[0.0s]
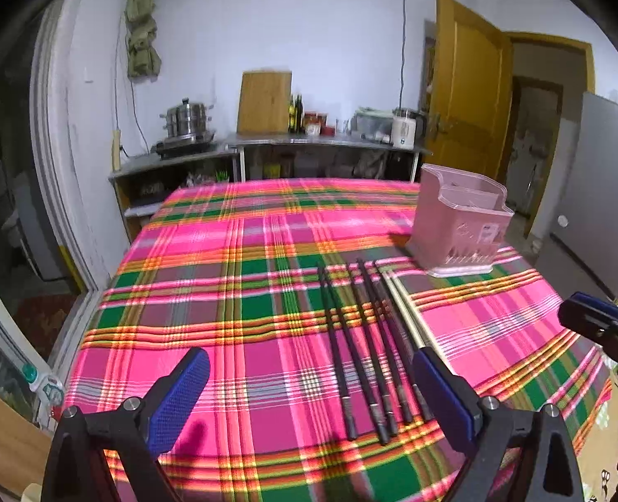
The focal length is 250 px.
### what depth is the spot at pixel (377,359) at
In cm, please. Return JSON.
{"answer_cm": 22.2}

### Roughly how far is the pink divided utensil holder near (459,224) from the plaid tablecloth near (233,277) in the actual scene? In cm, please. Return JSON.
{"answer_cm": 30.9}

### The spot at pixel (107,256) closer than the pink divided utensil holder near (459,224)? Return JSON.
{"answer": false}

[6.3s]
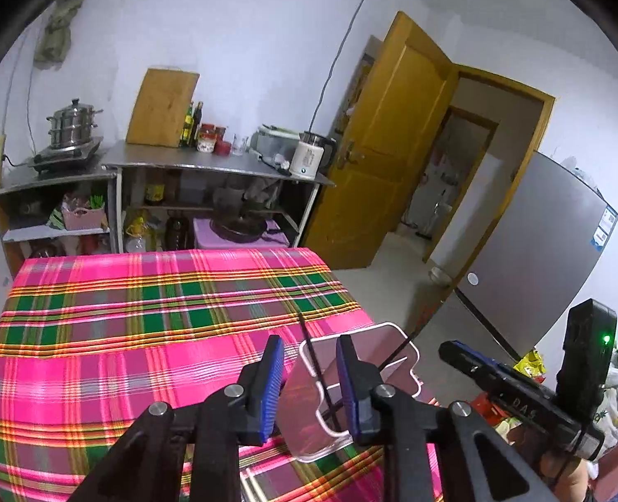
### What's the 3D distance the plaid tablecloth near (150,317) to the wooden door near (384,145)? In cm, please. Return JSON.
{"answer_cm": 162.4}

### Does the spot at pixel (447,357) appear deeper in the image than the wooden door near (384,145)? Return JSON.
{"answer": false}

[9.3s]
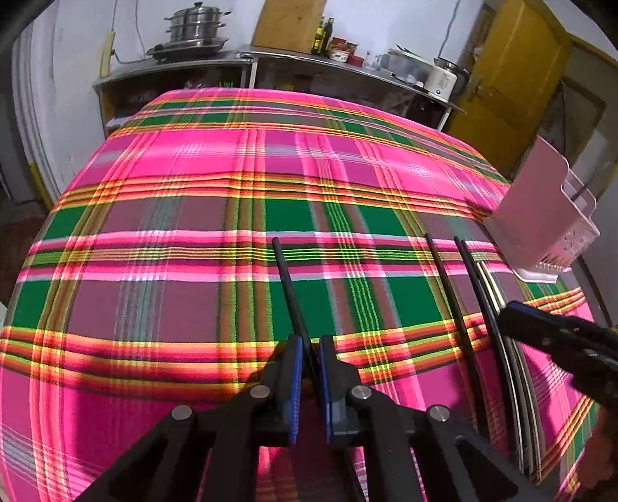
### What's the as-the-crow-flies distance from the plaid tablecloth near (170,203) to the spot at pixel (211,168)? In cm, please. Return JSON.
{"answer_cm": 5.6}

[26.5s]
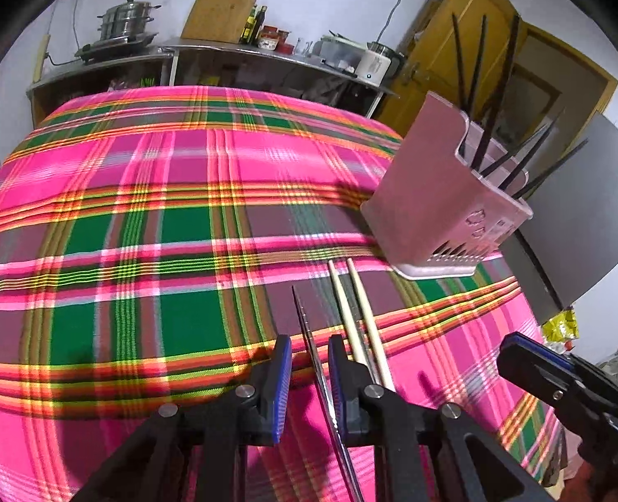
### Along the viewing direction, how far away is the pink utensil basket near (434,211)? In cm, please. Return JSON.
{"answer_cm": 17.6}

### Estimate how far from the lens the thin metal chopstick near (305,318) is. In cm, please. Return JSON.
{"answer_cm": 15.3}

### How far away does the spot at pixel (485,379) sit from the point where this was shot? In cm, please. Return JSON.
{"answer_cm": 16.9}

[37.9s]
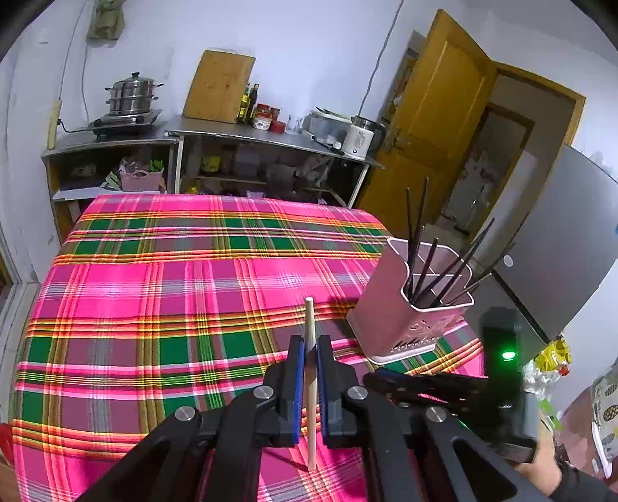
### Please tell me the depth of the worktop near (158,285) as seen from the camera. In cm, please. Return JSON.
{"answer_cm": 30.5}

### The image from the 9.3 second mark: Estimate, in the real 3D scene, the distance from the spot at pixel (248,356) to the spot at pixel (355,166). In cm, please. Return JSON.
{"answer_cm": 21.8}

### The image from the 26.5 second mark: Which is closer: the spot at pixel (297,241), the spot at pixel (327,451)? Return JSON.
{"answer": "spot at pixel (327,451)"}

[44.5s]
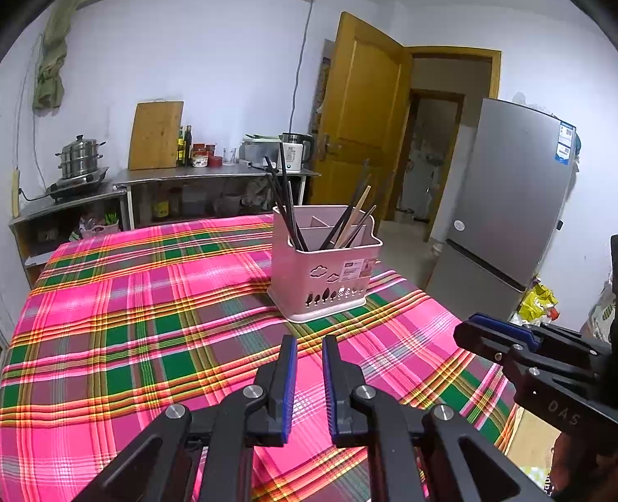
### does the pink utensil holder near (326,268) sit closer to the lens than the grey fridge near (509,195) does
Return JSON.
{"answer": true}

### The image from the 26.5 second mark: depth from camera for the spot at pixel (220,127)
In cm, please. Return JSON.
{"answer_cm": 27.4}

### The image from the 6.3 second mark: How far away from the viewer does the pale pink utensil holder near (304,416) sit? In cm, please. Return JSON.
{"answer_cm": 22.1}

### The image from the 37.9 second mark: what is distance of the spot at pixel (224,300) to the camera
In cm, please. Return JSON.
{"answer_cm": 32.1}

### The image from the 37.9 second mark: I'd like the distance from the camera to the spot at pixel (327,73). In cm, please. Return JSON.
{"answer_cm": 136.7}

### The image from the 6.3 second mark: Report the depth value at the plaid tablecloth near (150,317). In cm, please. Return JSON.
{"answer_cm": 33.5}

